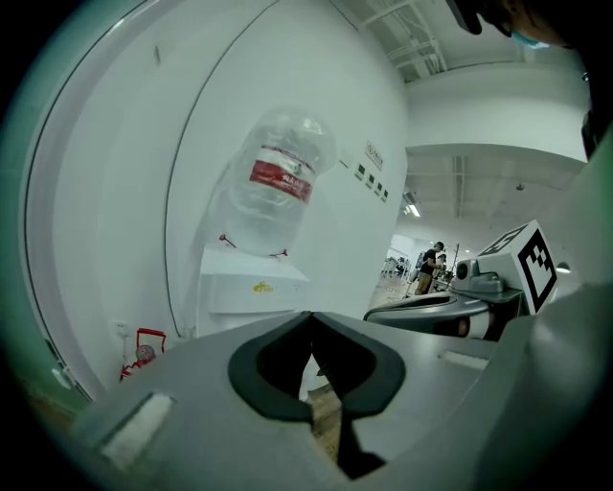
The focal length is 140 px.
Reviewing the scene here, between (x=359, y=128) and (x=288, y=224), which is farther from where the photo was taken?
(x=359, y=128)

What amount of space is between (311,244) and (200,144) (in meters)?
0.622

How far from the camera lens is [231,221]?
335mm

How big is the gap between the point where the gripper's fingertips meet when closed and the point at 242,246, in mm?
325

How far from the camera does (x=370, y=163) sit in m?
0.909

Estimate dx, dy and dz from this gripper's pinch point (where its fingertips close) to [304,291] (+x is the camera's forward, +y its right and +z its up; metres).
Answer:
(0.298, -0.026, -0.097)

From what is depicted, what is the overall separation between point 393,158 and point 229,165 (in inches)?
52.34

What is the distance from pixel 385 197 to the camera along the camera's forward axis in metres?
1.128

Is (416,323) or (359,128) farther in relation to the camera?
(359,128)

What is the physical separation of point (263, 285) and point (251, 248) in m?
0.113

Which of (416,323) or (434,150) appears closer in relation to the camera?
(416,323)

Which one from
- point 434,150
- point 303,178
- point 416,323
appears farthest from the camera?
point 434,150

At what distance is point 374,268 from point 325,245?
0.755 metres

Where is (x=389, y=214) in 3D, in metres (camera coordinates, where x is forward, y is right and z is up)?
(1.233, 0.730, 0.234)

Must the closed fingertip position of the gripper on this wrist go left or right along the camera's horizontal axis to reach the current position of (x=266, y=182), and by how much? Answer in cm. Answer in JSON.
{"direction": "left", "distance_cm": 11.0}

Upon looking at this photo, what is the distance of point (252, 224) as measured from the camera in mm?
350

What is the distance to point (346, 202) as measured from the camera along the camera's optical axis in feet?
2.739

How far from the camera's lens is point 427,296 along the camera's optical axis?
0.417ft

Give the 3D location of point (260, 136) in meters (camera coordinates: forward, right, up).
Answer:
(0.312, -0.127, 0.261)

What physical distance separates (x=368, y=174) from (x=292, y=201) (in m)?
0.789

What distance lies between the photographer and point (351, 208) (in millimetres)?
873

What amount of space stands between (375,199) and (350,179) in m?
0.354

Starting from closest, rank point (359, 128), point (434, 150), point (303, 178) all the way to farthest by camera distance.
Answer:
point (303, 178), point (359, 128), point (434, 150)

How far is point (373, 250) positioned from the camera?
1.175m

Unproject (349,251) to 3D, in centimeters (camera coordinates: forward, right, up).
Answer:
(95.9, 26.3, -8.2)

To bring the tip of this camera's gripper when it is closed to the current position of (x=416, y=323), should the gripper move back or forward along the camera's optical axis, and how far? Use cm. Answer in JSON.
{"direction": "back", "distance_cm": 2.4}

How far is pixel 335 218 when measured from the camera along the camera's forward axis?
0.804 m
